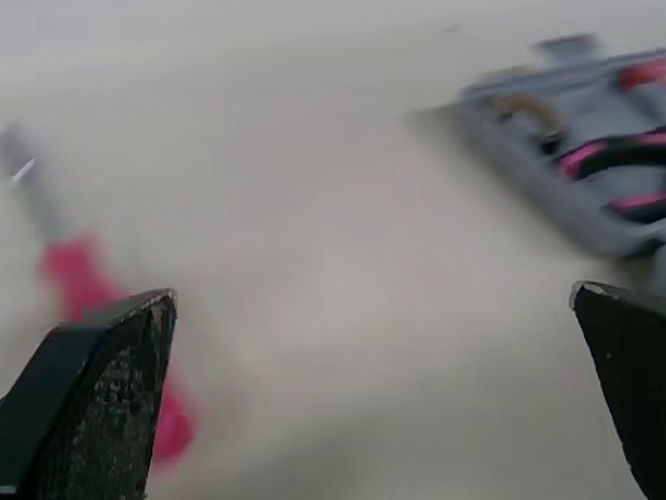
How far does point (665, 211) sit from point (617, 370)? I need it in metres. My estimate is 0.192 m.
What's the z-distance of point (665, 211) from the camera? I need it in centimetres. I'd estimate 25.1 cm.
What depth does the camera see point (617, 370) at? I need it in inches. 3.6 in or so.
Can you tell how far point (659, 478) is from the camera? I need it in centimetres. Roughly 7.9 cm from the viewpoint.
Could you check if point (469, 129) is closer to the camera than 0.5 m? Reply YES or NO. YES.
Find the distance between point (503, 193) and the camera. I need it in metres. Maybe 0.266 m.
